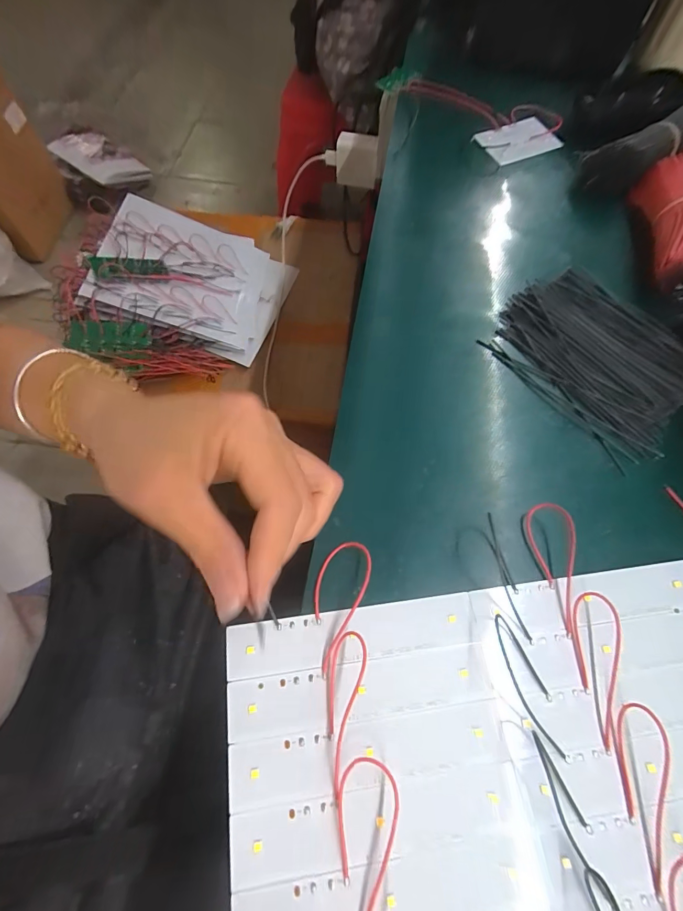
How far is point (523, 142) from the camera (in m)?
0.353
